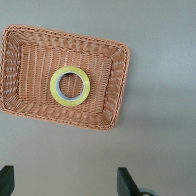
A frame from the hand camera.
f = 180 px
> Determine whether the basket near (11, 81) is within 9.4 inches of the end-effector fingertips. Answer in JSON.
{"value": false}
